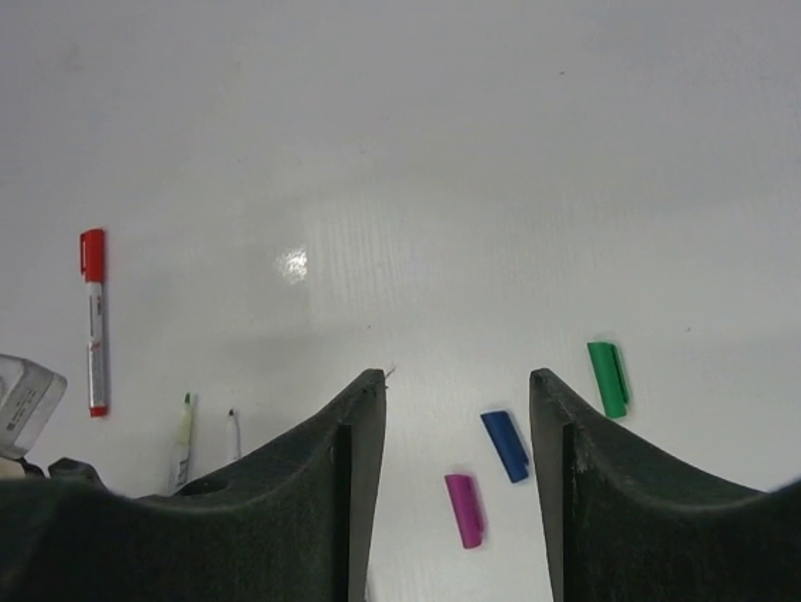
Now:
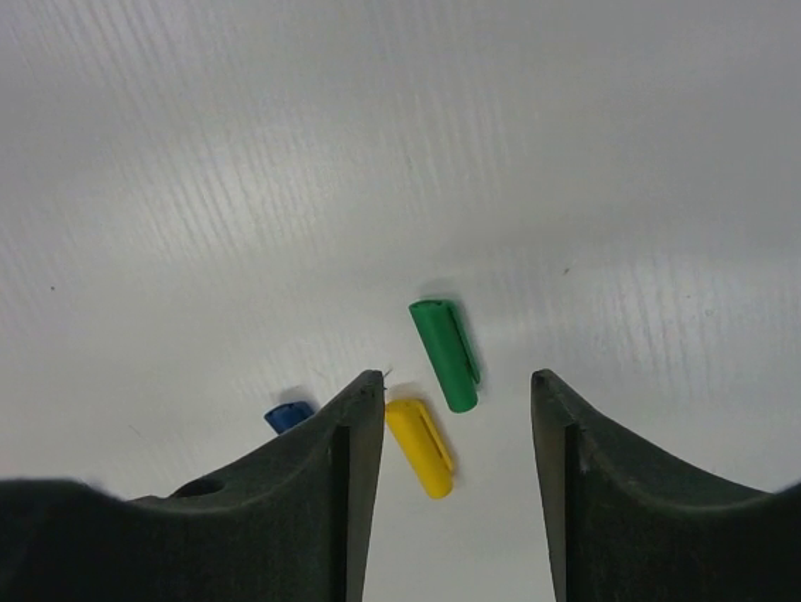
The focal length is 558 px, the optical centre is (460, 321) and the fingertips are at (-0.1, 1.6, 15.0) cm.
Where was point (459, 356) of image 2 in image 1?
[617, 383]
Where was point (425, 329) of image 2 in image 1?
[596, 361]
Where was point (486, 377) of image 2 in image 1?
[632, 398]
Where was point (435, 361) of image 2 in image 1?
[600, 383]
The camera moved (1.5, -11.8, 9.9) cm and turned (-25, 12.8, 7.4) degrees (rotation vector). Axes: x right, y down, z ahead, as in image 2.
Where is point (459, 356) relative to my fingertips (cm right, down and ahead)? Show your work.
In image 1: (617, 383)
Lens distortion: small
Without the rotation = (617, 383) rotated by (25, -12.8, -7.4) degrees = (482, 121)
Disparity in y = 121 - 356 = -235 px
Pixels from centre = 121 - 321 = -200 px
Depth = (focal length * move down - pixels from centre * move ahead) / disparity = (558 * (-11.8) - (-200) * 9.9) / (-235) = (-6584.4 - (-1980)) / (-235) = -4604.4 / (-235) = 19.6 cm
Right of the camera = (x - centre x) * depth / focal length = (459 - 460) * 19.6 / 558 = 0.0 cm
Down from the camera = (y - centre y) * depth / focal length = (356 - 321) * 19.6 / 558 = 1.2 cm
Offset = (right, down, depth) - fingertips = (0.0, 1.2, 19.6) - (-0.1, 1.6, 15.0) = (0.1, -0.4, 4.6) cm
Is that point where the fingertips would close? no
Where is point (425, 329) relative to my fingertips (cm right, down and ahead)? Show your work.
In image 1: (596, 361)
Lens distortion: small
Without the rotation = (596, 361) rotated by (25, -12.8, -7.4) degrees = (460, 99)
Disparity in y = 99 - 329 = -230 px
Pixels from centre = 99 - 321 = -222 px
Depth = (focal length * move down - pixels from centre * move ahead) / disparity = (558 * (-11.8) - (-222) * 9.9) / (-230) = (-6584.4 - (-2197.8)) / (-230) = -4386.6 / (-230) = 19.1 cm
Right of the camera = (x - centre x) * depth / focal length = (425 - 460) * 19.1 / 558 = -1.2 cm
Down from the camera = (y - centre y) * depth / focal length = (329 - 321) * 19.1 / 558 = 0.3 cm
Offset = (right, down, depth) - fingertips = (-1.2, 0.3, 19.1) - (-0.1, 1.6, 15.0) = (-1.1, -1.3, 4.1) cm
Is that point where the fingertips would close? no
